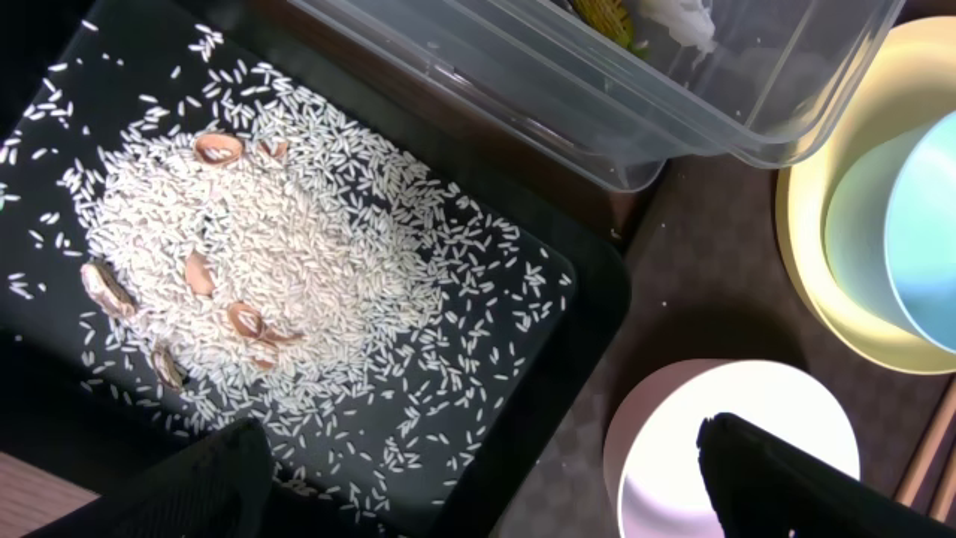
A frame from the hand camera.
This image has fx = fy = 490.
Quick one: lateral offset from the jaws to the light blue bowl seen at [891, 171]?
Right by 19.1 cm.
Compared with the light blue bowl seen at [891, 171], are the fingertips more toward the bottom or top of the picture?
Bottom.
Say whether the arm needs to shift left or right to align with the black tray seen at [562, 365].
Right.
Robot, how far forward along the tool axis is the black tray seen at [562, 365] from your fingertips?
~12.0 cm.
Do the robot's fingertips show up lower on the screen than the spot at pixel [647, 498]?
No.
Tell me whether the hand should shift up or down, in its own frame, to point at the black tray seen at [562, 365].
Down.
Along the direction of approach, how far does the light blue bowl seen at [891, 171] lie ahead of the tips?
~15.1 cm.
